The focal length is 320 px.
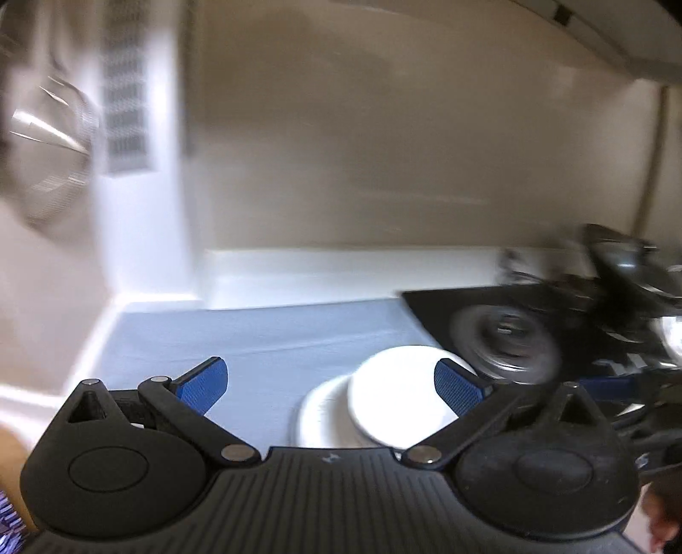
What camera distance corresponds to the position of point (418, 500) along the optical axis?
0.149 ft

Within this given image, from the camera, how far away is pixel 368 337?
1.430 feet

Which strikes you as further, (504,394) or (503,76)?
(503,76)

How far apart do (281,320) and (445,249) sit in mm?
418

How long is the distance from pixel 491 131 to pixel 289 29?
0.438 metres

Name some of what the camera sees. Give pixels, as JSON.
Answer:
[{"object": "dark pan", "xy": [618, 260]}, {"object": "plates", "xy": [320, 409]}]

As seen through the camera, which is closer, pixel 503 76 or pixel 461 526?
pixel 461 526

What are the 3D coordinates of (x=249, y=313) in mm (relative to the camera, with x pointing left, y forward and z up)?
(123, 446, -39)

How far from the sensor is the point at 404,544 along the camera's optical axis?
36 millimetres

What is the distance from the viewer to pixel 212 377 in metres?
0.116

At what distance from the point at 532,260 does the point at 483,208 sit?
20.6cm

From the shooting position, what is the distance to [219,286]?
486 mm

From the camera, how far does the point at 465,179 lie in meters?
0.587

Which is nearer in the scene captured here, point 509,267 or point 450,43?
point 450,43

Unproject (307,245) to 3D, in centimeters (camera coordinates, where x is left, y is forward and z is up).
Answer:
(5.3, 63.6, 8.6)

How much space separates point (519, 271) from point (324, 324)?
0.498 meters

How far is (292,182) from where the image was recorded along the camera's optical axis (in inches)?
22.02

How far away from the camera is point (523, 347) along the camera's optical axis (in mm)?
432
